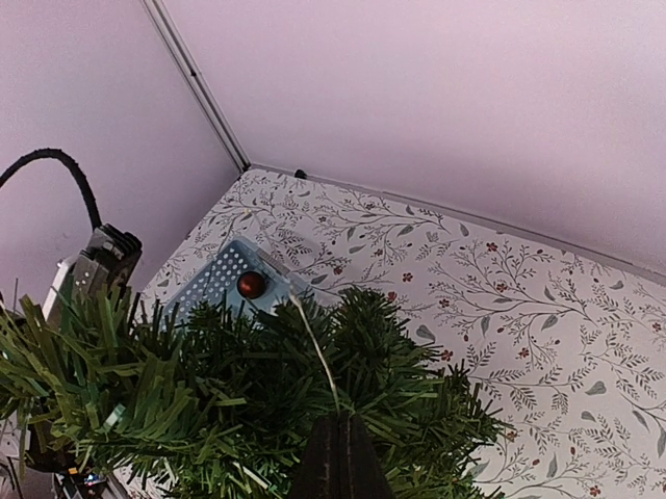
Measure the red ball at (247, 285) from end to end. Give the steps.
Real span ≈ 4.8 cm
Edge pixels: (237, 285), (265, 285)
Span in pixels = 265 − 237 = 28 px
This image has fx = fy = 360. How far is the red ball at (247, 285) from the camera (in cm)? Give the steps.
Distance = focal length × real span ÷ span in pixels = 360 × 4.8 ÷ 28 = 61.7 cm
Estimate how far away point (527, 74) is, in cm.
34.7
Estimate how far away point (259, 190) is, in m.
0.788
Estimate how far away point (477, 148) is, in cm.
48.1
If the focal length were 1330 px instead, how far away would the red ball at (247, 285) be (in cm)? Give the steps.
Distance = focal length × real span ÷ span in pixels = 1330 × 4.8 ÷ 28 = 228.0 cm
